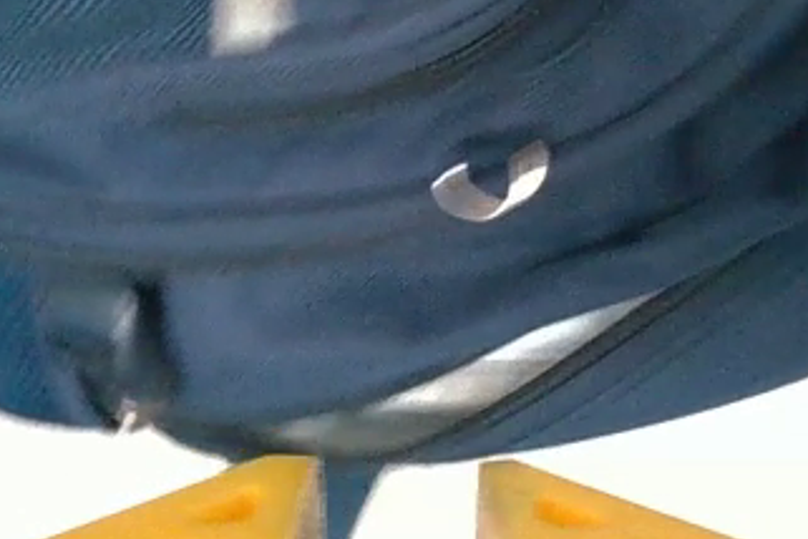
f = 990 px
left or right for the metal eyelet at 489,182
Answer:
Right.
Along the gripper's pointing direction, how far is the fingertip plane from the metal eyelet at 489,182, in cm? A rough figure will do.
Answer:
6 cm.
